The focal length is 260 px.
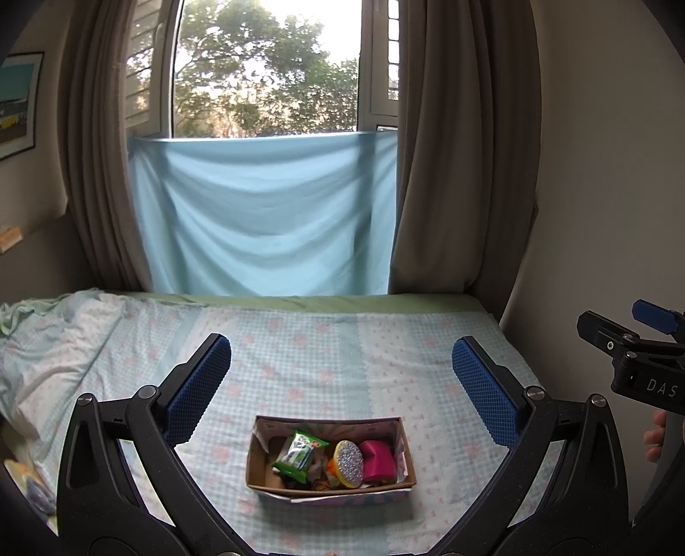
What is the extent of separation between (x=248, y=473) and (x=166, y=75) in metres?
1.432

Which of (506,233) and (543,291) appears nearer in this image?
(543,291)

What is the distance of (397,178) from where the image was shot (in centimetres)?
92.0

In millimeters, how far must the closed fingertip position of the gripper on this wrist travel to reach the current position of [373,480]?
499

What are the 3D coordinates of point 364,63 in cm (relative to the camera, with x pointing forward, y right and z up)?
(83.8, 8.7, 79.9)

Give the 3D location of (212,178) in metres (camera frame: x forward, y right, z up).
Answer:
(1.000, -0.563, 0.360)

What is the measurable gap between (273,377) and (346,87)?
1086 millimetres

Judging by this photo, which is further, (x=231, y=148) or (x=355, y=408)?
(x=231, y=148)

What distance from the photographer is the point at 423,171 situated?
82.5cm

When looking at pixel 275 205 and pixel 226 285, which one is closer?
pixel 275 205

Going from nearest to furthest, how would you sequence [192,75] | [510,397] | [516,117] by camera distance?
[510,397]
[516,117]
[192,75]

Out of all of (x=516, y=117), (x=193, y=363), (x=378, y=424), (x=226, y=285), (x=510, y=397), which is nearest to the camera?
(x=510, y=397)

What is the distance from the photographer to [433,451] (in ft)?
1.585

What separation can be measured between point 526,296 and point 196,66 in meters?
1.736

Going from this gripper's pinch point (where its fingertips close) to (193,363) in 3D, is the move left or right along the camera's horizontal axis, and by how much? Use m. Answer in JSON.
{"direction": "left", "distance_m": 0.060}

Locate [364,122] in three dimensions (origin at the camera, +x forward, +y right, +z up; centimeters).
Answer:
(96.3, 8.8, 56.7)

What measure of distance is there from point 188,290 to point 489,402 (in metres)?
1.473

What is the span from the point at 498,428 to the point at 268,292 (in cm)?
127.5

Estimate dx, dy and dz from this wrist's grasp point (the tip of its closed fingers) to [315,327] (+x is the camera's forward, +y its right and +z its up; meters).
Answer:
(0.739, -0.093, -0.184)

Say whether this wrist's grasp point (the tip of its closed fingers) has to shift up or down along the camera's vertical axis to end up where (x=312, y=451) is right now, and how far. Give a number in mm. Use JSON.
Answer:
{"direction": "down", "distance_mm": 345}

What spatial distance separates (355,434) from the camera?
0.499m

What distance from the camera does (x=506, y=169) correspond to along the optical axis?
81.3cm

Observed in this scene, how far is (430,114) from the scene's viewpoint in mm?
726

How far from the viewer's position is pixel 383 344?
31.87 inches

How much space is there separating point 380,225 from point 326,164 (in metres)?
0.354

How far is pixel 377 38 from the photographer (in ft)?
2.554

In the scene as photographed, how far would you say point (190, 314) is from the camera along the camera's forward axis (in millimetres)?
880
